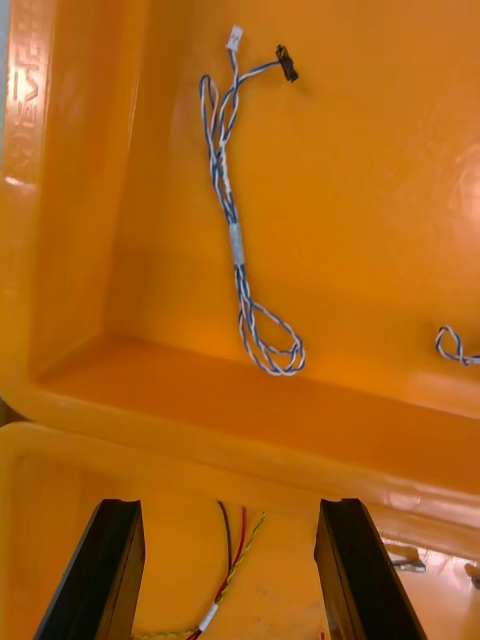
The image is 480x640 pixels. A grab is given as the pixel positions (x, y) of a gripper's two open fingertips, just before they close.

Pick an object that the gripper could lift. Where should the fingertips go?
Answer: [[259, 89], [313, 50]]

